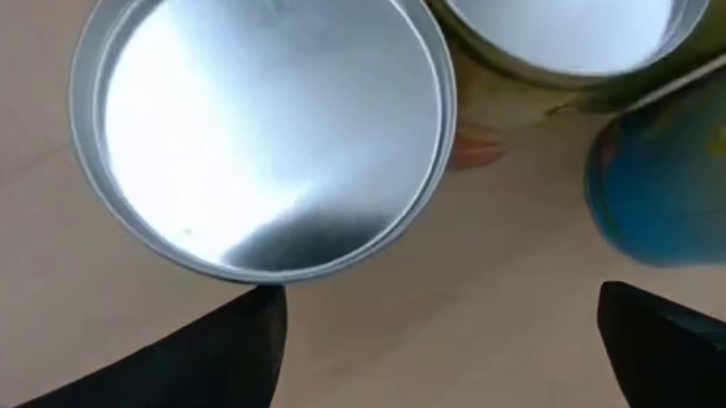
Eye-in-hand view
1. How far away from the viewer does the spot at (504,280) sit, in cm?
I'd say 19.0 cm.
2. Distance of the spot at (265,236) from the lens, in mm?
91 mm, roughly.
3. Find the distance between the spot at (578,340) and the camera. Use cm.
Around 18.9 cm.
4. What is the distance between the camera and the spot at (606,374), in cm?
18.8 cm or so.
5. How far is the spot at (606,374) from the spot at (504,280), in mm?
55 mm
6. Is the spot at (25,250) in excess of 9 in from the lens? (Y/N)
N
